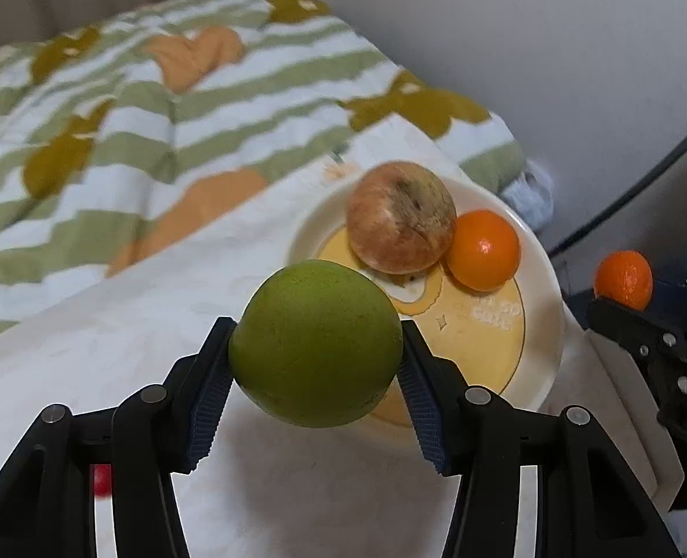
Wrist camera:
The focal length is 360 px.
Can you tell me whether the large round green apple at column 315, row 343 or the spot at column 143, row 78 is closer to the camera?
large round green apple at column 315, row 343
Estimate the camera's range to the spot at column 484, row 239. Use millimeters. Number only.
219
How far away does the spot at column 537, row 200 sit from the point where this was shot in millimeters? Number only.
678
What is the distance between the camera and the spot at column 540, row 197 in millimeters? Number only.
677
Please report the distance between the lens and the spot at column 44, row 348. Use millimeters. Number only.
183
distance from camera to the spot at column 71, row 361 in millimeters? Number only.
185
Range to the spot at column 46, row 152 in millimeters? Number only.
410
